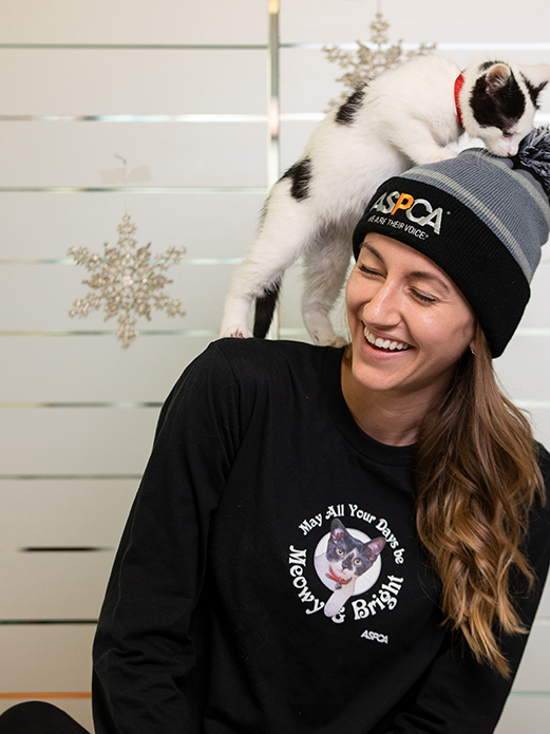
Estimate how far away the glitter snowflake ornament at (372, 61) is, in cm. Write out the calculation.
Edges: (325, 110), (435, 47)
Actual size ≈ 30.5 cm
Apparent size = sqrt((435 - 325)^2 + (110 - 47)^2) = 127 px
Focal length ≈ 720 px
Distance from the camera = focal length * actual size / apparent size = 720 * 30.5 / 127 = 172.9 cm
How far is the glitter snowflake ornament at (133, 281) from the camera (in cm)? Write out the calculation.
Edges: (124, 214), (124, 348)
Actual size ≈ 33.1 cm
Apparent size = 348 - 214 = 134 px
Distance from the camera = focal length * actual size / apparent size = 720 * 33.1 / 134 = 177.9 cm
